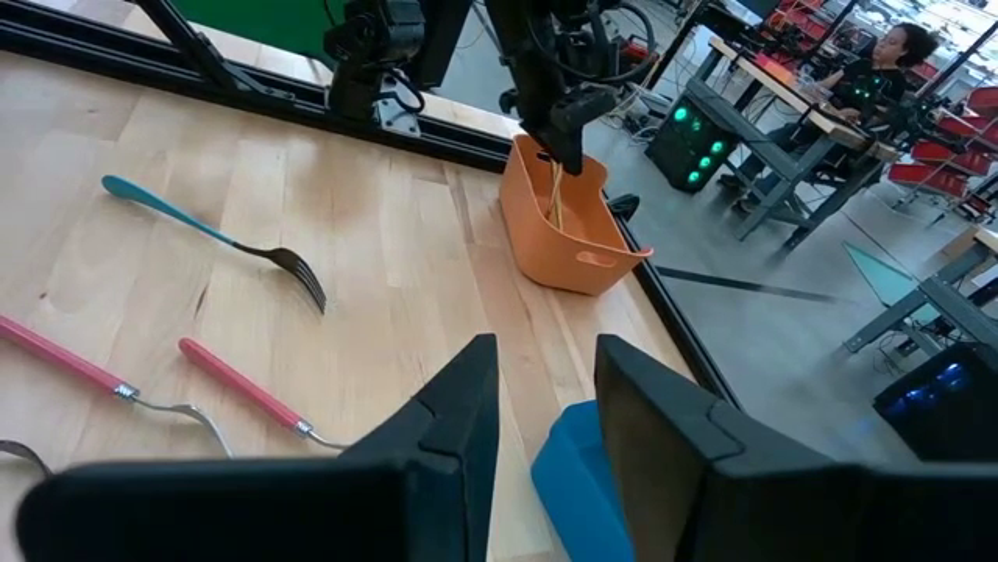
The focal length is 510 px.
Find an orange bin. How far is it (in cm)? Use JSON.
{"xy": [569, 248], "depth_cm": 51.1}
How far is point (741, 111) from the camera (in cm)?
376.3
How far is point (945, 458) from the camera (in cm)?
221.7
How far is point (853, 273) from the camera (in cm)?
376.3
